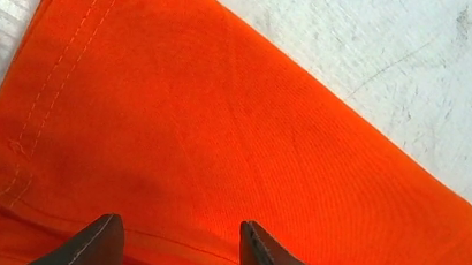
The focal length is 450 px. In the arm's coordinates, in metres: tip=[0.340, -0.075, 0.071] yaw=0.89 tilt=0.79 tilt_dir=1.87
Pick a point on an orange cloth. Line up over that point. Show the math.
Orange cloth: at (144, 106)
Going straight down, the gripper lands at: (125, 190)
Offset right in the image ≈ 0.008 m
Offset up in the image ≈ 0.035 m
Image right, in the arm's axes = (cos(yaw), sin(yaw)) = (cos(0.89), sin(0.89)) = (0.629, 0.777)
Image up, in the arm's axes = (-sin(yaw), cos(yaw)) = (-0.777, 0.629)
Move = offset right × image right + offset up × image up = 0.008 × (0.629, 0.777) + 0.035 × (-0.777, 0.629) = (-0.022, 0.028) m
New position = tip + move = (0.340, -0.075) + (-0.022, 0.028) = (0.318, -0.047) m
Length of the move = √((-0.022)² + 0.028²) = 0.036 m
Lined up already (within 0.02 m)? 0.036 ≥ 0.02, so no
